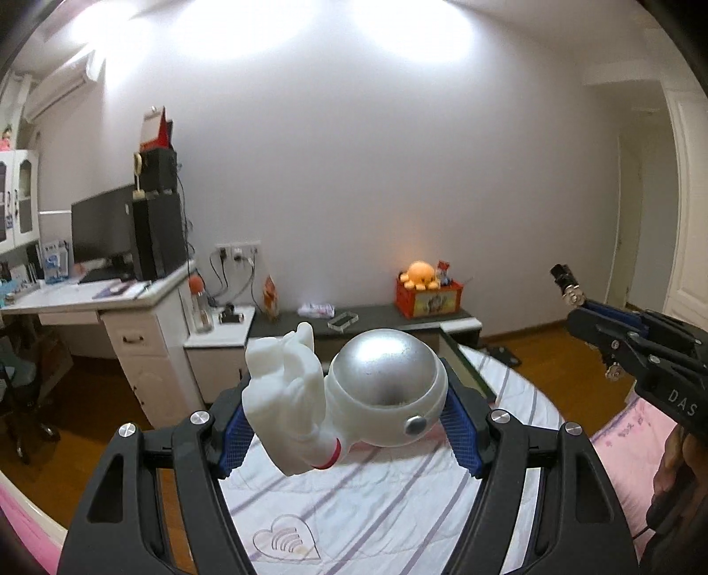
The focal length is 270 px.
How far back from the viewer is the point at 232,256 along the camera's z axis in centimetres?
129.8

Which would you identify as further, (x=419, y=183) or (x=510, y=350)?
(x=510, y=350)

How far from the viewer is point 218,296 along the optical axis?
1350 millimetres

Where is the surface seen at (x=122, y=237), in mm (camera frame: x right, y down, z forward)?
(-1119, -268, 996)

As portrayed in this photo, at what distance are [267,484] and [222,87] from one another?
1.561m

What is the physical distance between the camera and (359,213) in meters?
1.354

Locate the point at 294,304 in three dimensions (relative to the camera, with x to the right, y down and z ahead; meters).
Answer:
(-0.284, 0.073, 1.456)

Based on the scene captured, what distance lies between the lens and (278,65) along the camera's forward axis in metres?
1.004

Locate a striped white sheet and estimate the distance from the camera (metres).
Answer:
(354,500), 0.241 metres

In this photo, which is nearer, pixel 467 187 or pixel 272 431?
pixel 272 431

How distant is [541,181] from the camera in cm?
146.9

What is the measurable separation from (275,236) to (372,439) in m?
1.333

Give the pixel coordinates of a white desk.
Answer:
(89, 301)

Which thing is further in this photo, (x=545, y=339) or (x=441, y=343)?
(x=545, y=339)

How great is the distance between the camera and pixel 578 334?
11.5 centimetres

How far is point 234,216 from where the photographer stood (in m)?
1.242

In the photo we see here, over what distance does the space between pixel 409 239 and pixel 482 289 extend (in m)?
0.651

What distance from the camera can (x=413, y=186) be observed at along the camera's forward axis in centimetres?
135.3

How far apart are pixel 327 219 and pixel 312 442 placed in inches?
52.48

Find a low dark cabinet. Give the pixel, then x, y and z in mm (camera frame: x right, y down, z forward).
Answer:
(376, 316), at (149, 132, 1386)
